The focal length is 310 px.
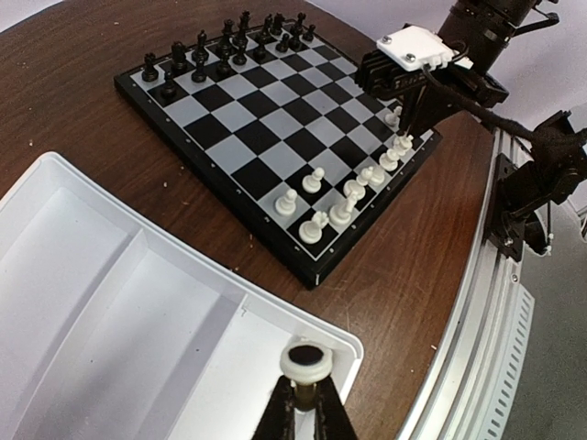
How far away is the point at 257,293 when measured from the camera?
0.604 feet

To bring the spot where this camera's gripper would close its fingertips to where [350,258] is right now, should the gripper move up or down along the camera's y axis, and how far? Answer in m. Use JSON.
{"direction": "up", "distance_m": 0.028}

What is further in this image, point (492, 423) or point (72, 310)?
point (492, 423)

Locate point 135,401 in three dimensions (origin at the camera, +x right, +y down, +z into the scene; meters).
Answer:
(-0.108, 0.112, 0.160)

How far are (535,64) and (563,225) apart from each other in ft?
0.962

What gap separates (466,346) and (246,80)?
1.143 feet

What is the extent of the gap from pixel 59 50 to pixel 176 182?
0.274 m

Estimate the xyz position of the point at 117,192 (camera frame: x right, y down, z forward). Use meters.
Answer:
(-0.149, -0.030, 0.219)

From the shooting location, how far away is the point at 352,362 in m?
0.180

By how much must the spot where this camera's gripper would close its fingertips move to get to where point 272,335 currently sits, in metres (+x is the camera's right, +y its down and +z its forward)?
(-0.022, 0.022, 0.116)

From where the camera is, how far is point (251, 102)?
0.282 m

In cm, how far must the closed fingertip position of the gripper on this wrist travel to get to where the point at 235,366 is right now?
11.6

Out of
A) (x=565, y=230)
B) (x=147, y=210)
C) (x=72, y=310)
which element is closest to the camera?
(x=72, y=310)

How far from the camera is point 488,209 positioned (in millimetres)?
358

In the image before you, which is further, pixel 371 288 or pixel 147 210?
pixel 371 288

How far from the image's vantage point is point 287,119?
0.937 feet

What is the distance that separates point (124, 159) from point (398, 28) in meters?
0.497

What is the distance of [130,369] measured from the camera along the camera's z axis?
0.168m

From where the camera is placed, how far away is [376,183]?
0.925ft

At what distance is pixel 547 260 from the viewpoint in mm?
362

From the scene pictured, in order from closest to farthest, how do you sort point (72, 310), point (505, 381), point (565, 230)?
point (72, 310) → point (505, 381) → point (565, 230)

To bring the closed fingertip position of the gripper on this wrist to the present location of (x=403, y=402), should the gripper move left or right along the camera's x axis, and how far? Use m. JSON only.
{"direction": "right", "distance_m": 0.081}

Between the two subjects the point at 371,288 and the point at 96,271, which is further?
the point at 371,288

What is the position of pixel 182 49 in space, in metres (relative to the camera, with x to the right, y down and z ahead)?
(-0.120, -0.182, 0.261)

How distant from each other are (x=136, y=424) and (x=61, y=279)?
0.114m

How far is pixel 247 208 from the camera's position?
9.15 inches

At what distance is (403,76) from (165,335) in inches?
9.37
